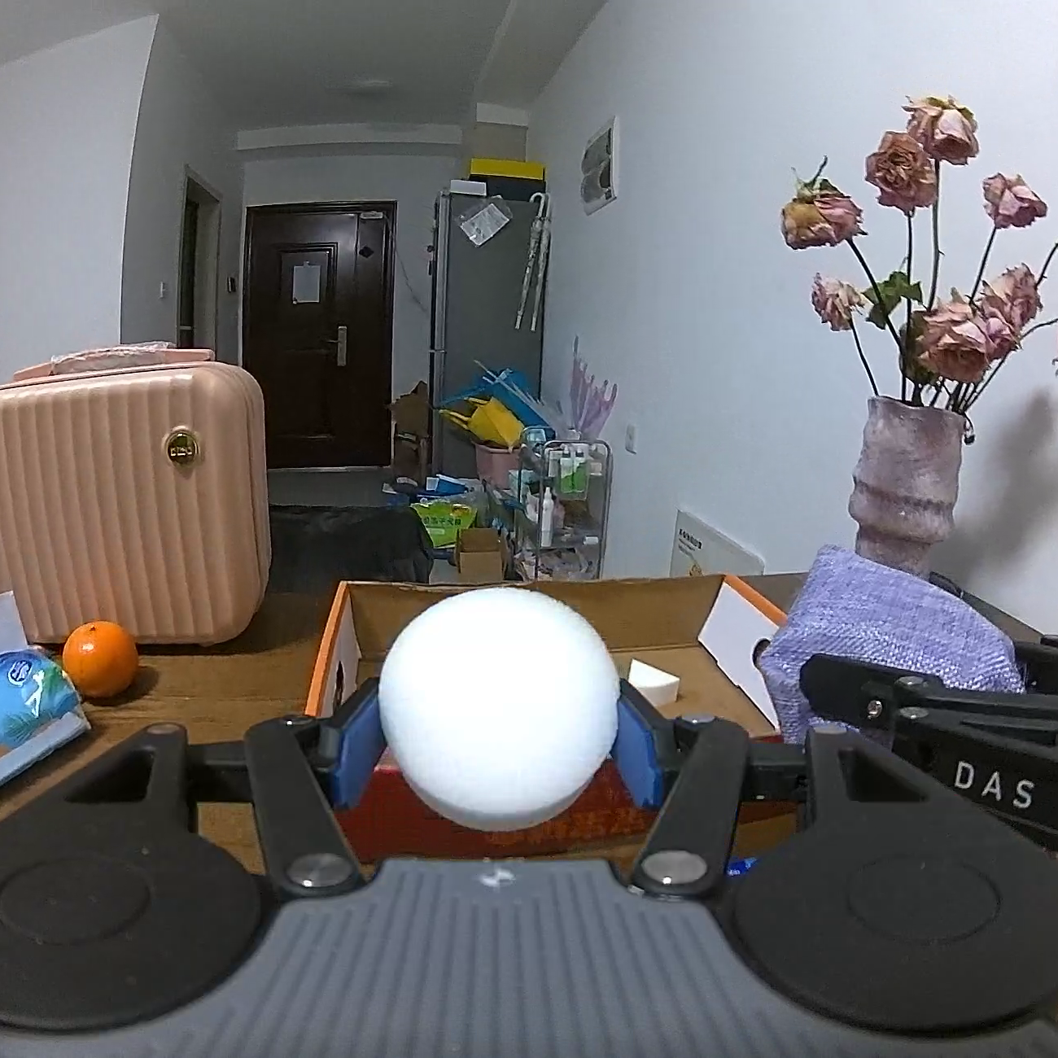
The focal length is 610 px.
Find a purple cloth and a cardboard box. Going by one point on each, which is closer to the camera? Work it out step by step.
Purple cloth: pixel (858, 608), depth ≈ 18.1 cm
Cardboard box: pixel (483, 553), depth ≈ 224.8 cm
Depths: 18.1 < 224.8
Closer: purple cloth
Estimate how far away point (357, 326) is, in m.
4.443
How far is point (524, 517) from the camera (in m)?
2.371
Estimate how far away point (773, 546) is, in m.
1.210
